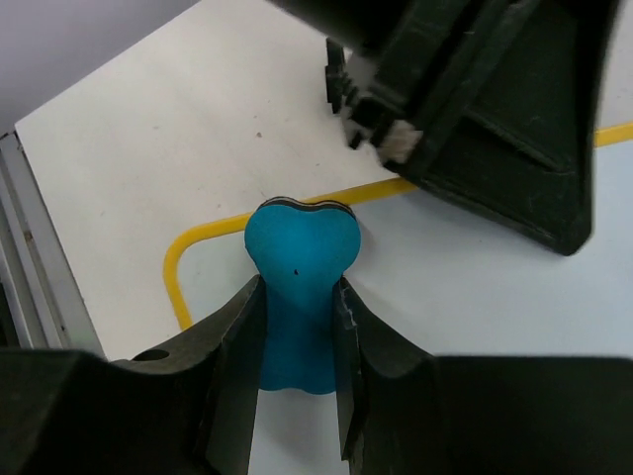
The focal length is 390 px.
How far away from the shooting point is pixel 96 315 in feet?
1.028

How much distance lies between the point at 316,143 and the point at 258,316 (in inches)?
9.81

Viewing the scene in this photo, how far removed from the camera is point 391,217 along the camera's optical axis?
29.4 centimetres

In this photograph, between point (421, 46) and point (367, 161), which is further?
point (367, 161)

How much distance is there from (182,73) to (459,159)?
0.401 m

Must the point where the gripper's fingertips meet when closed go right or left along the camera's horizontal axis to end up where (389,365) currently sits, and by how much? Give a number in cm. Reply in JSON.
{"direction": "right", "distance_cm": 2.0}

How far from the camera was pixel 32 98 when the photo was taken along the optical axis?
0.500 metres

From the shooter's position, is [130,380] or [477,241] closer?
[130,380]

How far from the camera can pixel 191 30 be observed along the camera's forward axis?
464 mm

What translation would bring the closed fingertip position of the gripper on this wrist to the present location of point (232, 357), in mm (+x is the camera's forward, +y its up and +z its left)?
(-67, -8, 12)

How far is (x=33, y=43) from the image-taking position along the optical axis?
463 mm

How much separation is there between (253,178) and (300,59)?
0.486 feet

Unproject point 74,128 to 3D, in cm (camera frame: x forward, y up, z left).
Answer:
(42.9, 12.9, 27.1)

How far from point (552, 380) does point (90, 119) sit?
50.5 cm

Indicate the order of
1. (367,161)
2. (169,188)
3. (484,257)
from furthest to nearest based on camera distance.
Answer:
(169,188) → (367,161) → (484,257)

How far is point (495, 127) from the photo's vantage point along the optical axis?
0.371 ft

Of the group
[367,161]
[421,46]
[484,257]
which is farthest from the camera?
[367,161]

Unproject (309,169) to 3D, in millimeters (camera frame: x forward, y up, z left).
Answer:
(331, 63, 7)

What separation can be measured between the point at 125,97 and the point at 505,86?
438mm

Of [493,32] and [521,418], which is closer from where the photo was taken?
[521,418]

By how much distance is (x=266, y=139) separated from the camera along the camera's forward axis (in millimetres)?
358

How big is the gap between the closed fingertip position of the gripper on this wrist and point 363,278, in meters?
0.135

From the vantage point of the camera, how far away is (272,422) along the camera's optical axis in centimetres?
24.8

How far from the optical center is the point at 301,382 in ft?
0.477

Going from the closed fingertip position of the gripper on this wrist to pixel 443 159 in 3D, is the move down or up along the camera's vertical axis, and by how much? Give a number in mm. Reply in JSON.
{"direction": "up", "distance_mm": 42}

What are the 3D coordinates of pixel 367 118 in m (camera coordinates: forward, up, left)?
(0.105, 0.034, -0.014)
